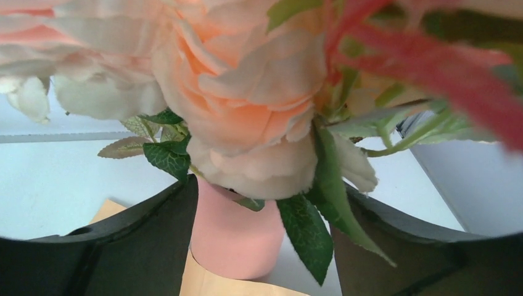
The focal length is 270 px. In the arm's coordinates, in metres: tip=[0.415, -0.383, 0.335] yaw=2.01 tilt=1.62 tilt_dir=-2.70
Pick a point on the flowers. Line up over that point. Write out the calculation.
Flowers: pixel (247, 105)
Spot straight below the gripper: (232, 278)
Gap right in the picture ≈ -0.016 m, ignoring height (the point only appears right of the landing spot because of the viewpoint)
Gap up in the picture ≈ -0.033 m, ignoring height (the point only appears above the landing spot because of the viewpoint)
Picture right, in the arm's axes = (cos(yaw), sin(yaw)) = (cos(2.01), sin(2.01)) = (-0.425, 0.905)
Picture up, in the arm's axes = (-sin(yaw), cos(yaw)) = (-0.905, -0.425)
Move = gap right × picture right + gap up × picture up = -0.016 × (-0.425, 0.905) + (-0.033) × (-0.905, -0.425) = (0.037, 0.000) m
Target = tip + move = (0.415, -0.383) + (0.037, 0.000) = (0.452, -0.383) m
Length of the move = √(0.037² + 0.000²) = 0.037 m
Lined up before moving (within 0.02 m)? 0.037 ≥ 0.02, so no
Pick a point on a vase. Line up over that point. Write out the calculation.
Vase: pixel (234, 237)
Spot straight below the gripper: (232, 278)
Gap right in the picture ≈ -0.006 m
Gap up in the picture ≈ 0.009 m
Picture right, in the arm's axes = (cos(yaw), sin(yaw)) = (cos(2.01), sin(2.01)) = (-0.425, 0.905)
Picture up, in the arm's axes = (-sin(yaw), cos(yaw)) = (-0.905, -0.425)
Move = gap right × picture right + gap up × picture up = -0.006 × (-0.425, 0.905) + 0.009 × (-0.905, -0.425) = (-0.006, -0.009) m
Target = tip + move = (0.415, -0.383) + (-0.006, -0.009) = (0.409, -0.392) m
Length of the move = √((-0.006)² + (-0.009)²) = 0.011 m
Lined up before moving (within 0.02 m)? 0.011 < 0.02, so yes
